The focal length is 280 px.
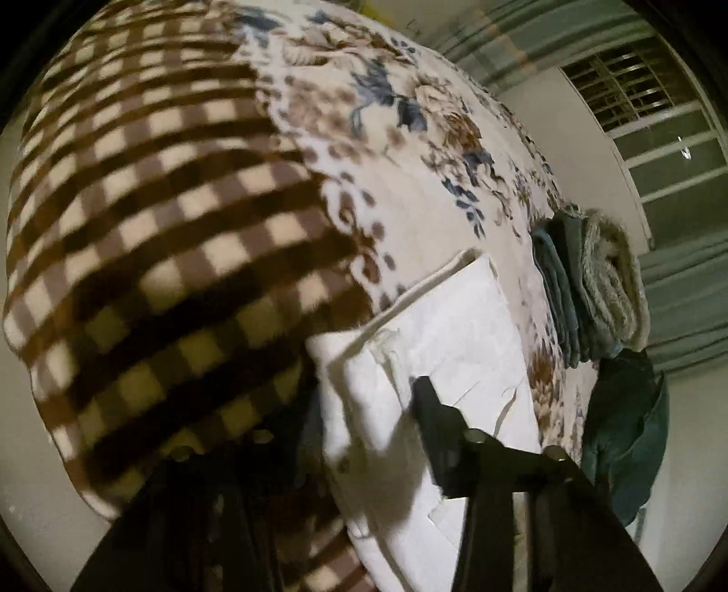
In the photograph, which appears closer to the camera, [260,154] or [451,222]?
[260,154]

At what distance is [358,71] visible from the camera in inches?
8.67

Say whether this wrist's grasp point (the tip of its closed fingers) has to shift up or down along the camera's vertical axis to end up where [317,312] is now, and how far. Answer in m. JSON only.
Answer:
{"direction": "up", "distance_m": 0.032}

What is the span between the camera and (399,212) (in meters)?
0.196

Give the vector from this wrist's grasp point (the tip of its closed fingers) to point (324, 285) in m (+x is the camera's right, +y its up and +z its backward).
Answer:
(-0.022, 0.046, -0.010)

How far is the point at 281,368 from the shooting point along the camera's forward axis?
117 mm

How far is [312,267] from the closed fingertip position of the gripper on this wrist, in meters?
0.062

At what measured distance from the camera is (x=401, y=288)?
178 mm

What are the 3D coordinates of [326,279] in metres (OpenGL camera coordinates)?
(-0.021, 0.014, -0.142)

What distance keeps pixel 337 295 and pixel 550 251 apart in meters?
0.477

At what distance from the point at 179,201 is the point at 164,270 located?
34 mm

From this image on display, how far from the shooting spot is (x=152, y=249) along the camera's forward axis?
8.9cm

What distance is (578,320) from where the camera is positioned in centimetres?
45.4

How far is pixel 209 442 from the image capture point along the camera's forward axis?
89 millimetres

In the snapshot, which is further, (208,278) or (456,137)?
(456,137)

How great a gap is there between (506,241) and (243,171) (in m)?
0.332

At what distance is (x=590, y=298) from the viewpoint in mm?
413

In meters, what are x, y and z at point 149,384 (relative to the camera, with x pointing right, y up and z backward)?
(-0.084, -0.029, -0.080)

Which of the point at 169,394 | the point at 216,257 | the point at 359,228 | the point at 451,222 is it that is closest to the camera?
the point at 169,394

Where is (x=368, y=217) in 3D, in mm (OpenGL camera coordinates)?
(0, 58, -174)

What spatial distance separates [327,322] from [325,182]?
86mm

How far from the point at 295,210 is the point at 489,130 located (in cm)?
60.4

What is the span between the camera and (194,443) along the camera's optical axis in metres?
0.085

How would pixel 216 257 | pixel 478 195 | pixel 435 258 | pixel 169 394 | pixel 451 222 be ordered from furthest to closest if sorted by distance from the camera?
pixel 478 195 → pixel 451 222 → pixel 435 258 → pixel 216 257 → pixel 169 394

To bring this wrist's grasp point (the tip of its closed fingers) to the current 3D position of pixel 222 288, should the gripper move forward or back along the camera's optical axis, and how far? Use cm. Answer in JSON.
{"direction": "back", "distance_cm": 2.4}

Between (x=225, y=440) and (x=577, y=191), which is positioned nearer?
(x=225, y=440)

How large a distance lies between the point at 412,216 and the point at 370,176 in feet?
0.149
